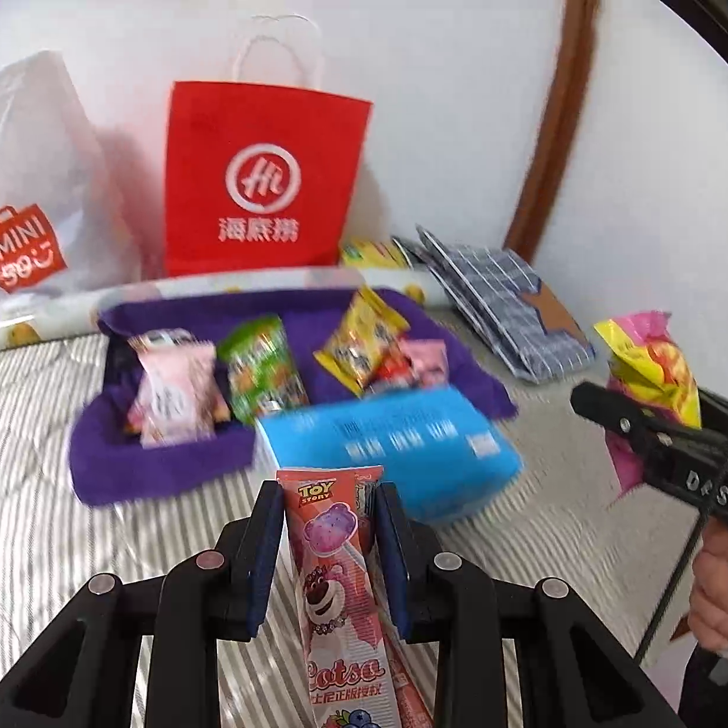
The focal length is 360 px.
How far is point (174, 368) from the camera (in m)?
0.226
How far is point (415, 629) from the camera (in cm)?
6.4
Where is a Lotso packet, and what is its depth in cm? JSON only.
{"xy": [352, 699], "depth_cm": 7.3}
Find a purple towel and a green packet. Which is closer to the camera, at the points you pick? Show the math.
Purple towel: pixel (110, 468), depth: about 18.9 cm
Green packet: pixel (254, 351), depth: about 24.4 cm
Compare the depths: 18.9 < 24.4
Closer to the camera: purple towel
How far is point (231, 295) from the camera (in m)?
0.367
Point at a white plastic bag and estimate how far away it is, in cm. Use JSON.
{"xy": [64, 237], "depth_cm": 26.9}
